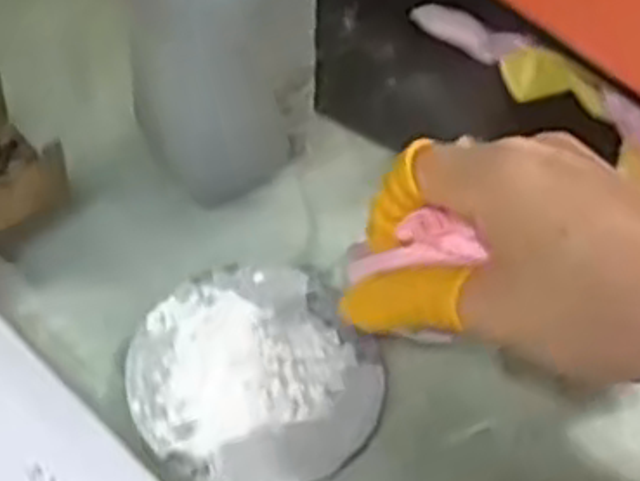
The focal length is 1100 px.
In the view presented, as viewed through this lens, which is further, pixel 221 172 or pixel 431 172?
pixel 221 172

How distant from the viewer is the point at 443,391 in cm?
37.6

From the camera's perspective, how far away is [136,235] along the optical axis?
0.43m

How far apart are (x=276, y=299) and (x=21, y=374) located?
0.301ft

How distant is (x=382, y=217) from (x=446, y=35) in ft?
0.45

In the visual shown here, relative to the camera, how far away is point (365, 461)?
0.36 m

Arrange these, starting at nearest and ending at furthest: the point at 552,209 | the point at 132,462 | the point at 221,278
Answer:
the point at 552,209 → the point at 132,462 → the point at 221,278

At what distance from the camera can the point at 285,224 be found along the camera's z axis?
42.6 cm

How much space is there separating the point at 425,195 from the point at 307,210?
0.09 m

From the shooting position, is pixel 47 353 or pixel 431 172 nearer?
pixel 431 172

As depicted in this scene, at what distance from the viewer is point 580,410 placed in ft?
1.24

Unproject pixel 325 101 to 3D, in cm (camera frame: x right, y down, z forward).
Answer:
(0.2, -5.8, 45.8)

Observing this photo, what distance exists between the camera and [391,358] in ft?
1.25

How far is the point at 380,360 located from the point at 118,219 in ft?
0.41

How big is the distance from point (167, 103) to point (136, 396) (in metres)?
0.10

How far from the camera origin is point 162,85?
38.2cm

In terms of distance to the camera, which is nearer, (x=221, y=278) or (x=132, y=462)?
(x=132, y=462)

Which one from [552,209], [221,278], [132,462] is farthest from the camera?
[221,278]

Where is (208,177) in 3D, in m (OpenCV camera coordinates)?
(-0.040, -0.023, 0.397)

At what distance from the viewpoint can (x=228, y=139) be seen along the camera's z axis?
1.264ft

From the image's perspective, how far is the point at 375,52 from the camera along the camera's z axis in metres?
0.47

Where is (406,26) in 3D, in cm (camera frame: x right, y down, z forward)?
(3.6, -9.0, 46.9)

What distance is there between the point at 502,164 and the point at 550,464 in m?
0.11
